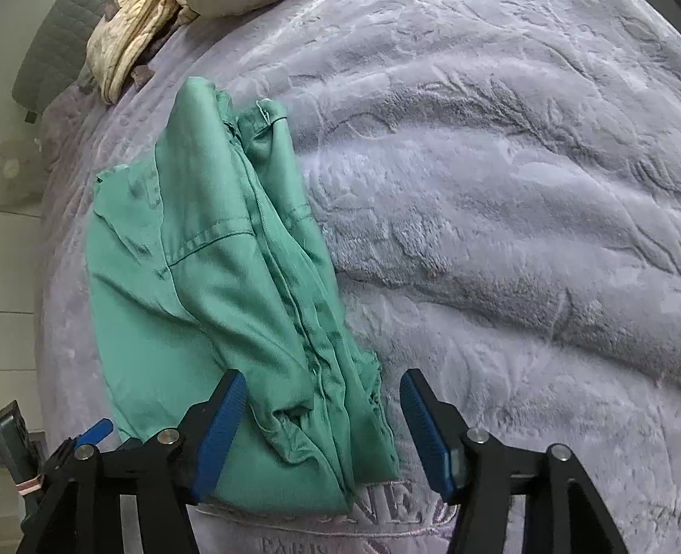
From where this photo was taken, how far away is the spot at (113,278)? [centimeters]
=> 21.9 cm
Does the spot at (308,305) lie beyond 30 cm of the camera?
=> No
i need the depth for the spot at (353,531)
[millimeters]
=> 151 mm
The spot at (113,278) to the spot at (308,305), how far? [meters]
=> 0.192 m
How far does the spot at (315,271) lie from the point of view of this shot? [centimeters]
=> 17.1 cm
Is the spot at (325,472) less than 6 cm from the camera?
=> No
